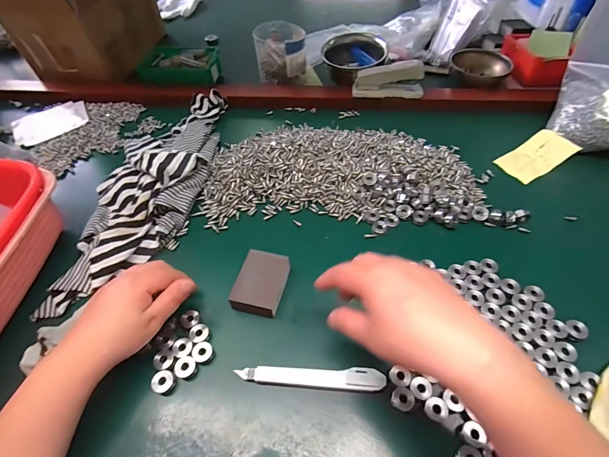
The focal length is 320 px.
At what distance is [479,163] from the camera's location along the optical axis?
49.8cm

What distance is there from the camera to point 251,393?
30.8 centimetres

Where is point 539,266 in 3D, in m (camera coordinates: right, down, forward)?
(0.399, 0.065, 0.542)

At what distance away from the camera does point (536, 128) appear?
531 mm

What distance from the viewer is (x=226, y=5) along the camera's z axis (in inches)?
36.65

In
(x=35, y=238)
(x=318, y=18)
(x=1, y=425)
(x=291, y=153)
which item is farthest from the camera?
(x=318, y=18)

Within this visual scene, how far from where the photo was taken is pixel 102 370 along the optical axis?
0.900 ft

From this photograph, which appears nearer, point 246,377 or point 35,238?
point 246,377

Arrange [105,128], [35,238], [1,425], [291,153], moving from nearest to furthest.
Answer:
[1,425]
[35,238]
[291,153]
[105,128]

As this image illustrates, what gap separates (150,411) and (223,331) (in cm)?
9.5

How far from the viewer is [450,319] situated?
202 millimetres

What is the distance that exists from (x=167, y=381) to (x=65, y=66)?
644 millimetres

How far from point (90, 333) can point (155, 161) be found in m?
0.244

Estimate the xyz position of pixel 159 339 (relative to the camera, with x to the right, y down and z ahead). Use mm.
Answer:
(-151, 115, 332)

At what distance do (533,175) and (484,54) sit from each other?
28.3 centimetres

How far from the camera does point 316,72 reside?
2.288 ft

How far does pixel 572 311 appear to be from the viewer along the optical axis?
1.628 feet

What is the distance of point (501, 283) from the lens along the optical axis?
365mm

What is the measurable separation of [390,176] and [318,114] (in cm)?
22.0

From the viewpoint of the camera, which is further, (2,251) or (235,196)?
(235,196)

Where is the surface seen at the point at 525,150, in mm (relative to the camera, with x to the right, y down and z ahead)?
(353, -124, 511)

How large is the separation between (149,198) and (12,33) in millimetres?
475

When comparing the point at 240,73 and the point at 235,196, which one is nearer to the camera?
the point at 235,196
